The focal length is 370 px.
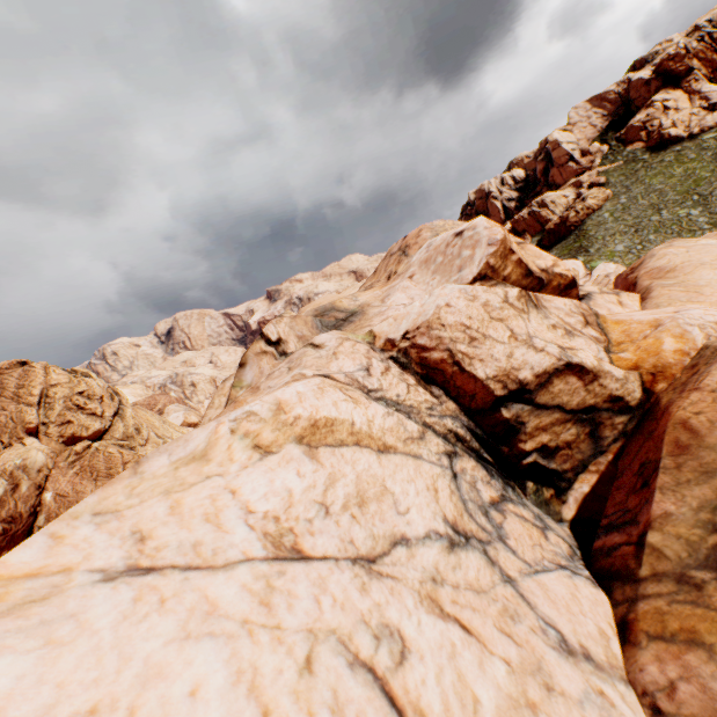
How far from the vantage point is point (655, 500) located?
9141 millimetres

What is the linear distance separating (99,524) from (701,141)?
81701 mm

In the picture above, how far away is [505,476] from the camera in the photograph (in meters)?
13.0

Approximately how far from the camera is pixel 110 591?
5.06m

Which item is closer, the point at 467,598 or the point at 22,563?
the point at 22,563

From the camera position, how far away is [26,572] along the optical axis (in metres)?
5.11

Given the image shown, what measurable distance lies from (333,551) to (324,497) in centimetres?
132

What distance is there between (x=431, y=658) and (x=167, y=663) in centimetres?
392

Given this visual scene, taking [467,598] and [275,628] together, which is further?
[467,598]

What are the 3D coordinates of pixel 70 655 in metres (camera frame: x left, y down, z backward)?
(3.25, 3.34, -4.16)

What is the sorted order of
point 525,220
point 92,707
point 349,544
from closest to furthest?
point 92,707 → point 349,544 → point 525,220

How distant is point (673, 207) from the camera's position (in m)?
49.9

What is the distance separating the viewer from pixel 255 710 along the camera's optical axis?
4170 millimetres

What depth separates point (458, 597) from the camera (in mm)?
7404

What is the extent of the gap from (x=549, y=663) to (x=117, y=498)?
845 cm

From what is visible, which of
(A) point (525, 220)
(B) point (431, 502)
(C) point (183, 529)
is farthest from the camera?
(A) point (525, 220)

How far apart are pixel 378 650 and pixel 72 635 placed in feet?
13.3

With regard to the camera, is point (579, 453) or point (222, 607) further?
point (579, 453)

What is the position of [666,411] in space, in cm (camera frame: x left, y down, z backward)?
(-906, 157, -1080)

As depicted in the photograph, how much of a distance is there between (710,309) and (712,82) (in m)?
74.7

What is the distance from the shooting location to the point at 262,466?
8.61 metres

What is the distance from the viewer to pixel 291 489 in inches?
323

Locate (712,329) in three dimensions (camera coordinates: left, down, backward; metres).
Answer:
(-12.14, -0.98, -12.61)
